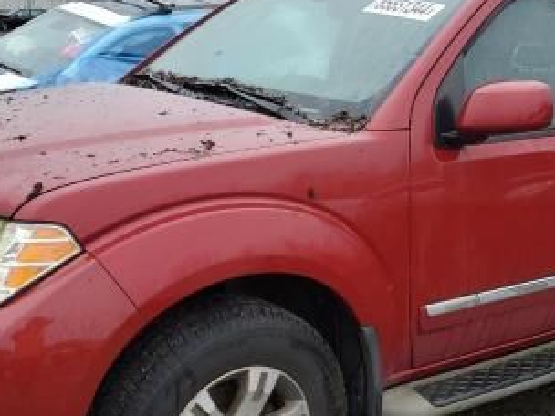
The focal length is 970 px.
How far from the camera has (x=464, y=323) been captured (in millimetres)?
3331

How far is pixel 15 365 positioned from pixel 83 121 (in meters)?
0.95

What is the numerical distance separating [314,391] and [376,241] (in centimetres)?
51

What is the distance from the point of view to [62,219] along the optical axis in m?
2.45

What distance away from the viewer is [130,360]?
2.59m

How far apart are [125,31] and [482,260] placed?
4953 mm

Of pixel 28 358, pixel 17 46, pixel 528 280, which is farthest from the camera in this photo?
pixel 17 46

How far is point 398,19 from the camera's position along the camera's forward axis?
3.46m

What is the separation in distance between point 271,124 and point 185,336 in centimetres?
80

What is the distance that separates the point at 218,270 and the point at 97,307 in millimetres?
356

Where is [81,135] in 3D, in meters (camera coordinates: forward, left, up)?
(2.87, 0.57, 0.21)

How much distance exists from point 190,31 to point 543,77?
1.53 meters

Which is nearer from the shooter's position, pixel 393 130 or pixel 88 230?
pixel 88 230

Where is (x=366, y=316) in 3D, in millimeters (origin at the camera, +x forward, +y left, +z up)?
(3003, -277, -340)

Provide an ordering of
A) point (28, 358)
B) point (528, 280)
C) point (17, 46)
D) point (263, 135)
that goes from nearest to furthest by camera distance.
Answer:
point (28, 358)
point (263, 135)
point (528, 280)
point (17, 46)

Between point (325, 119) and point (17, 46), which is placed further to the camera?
point (17, 46)

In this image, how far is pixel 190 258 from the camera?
2.58m

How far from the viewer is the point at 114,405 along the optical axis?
2.54m

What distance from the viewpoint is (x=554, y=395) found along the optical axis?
4286 mm

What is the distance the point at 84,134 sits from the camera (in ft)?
9.49

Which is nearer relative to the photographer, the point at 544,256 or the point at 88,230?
the point at 88,230

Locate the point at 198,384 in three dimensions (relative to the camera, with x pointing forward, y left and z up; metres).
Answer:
(2.62, 0.22, -0.48)

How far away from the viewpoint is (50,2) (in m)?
60.9
